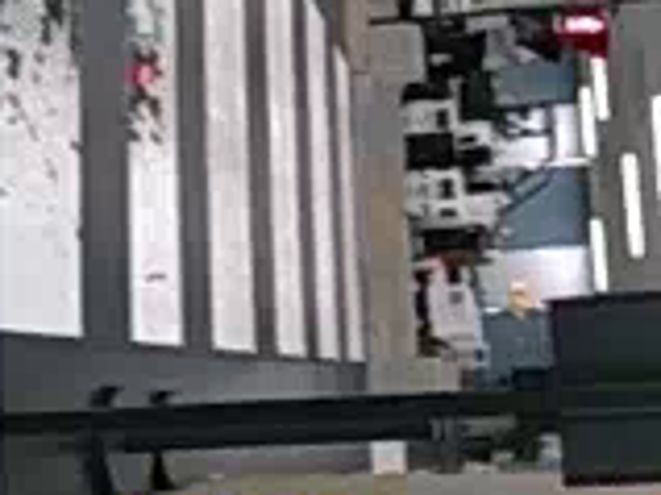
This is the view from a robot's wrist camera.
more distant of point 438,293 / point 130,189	Point 438,293
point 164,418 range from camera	1.66m
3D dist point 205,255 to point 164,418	1.71m
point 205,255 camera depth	3.34m
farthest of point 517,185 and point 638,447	Point 517,185
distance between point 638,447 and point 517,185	6.13m
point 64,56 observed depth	2.39m
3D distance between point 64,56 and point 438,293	5.53m
